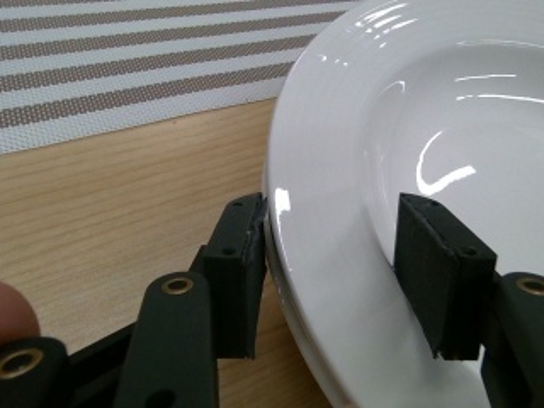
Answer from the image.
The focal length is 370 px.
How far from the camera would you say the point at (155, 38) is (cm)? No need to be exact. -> 21
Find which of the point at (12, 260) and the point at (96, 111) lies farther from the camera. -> point at (96, 111)
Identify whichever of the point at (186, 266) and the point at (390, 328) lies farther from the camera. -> point at (186, 266)
